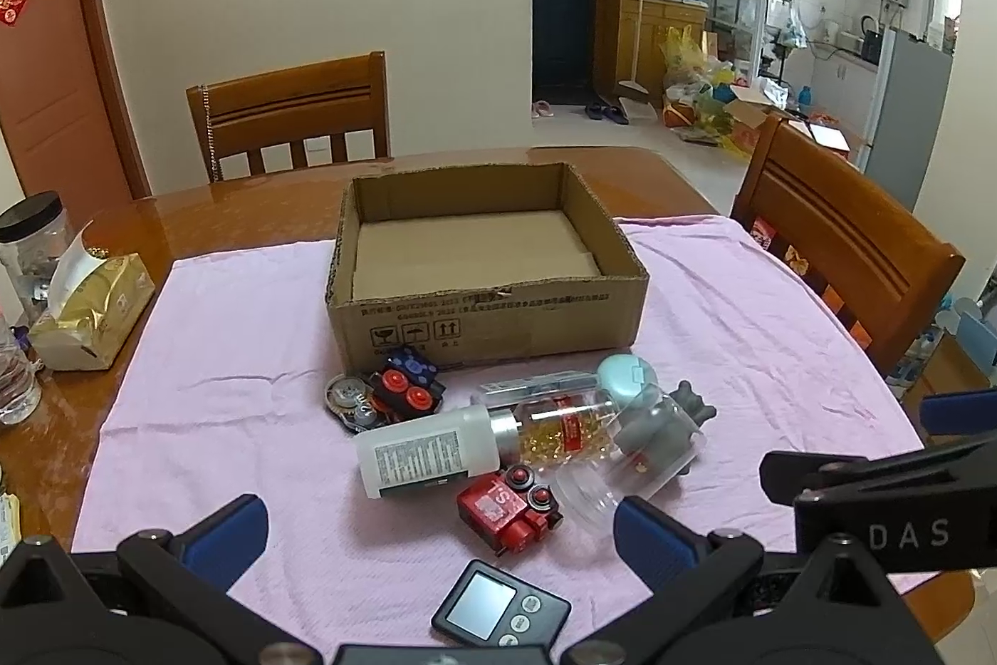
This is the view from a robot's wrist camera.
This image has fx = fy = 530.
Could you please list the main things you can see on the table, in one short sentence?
On the table there are a cardboard box, a pink cloth, a few small toys, several bottles and containers, a tissue pack and a small device with a screen.
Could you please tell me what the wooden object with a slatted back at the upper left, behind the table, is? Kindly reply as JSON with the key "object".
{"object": "chair"}
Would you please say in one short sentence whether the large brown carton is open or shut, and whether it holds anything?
The carton is open at the top and looks empty.
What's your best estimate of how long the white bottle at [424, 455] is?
8.3 cm.
